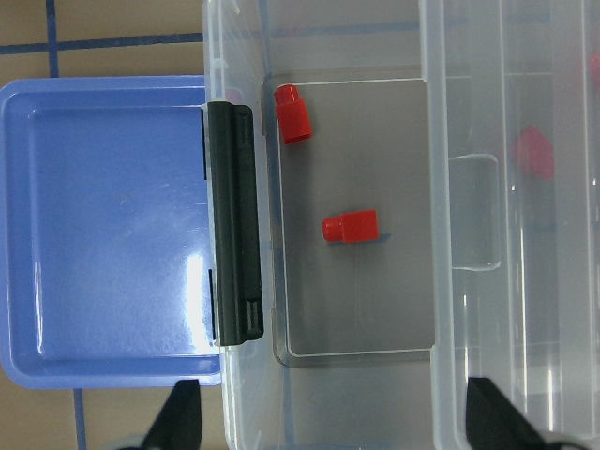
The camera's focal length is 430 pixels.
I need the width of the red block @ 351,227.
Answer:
around 3.2cm
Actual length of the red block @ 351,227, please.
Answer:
around 5.9cm
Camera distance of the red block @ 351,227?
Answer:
around 45.6cm
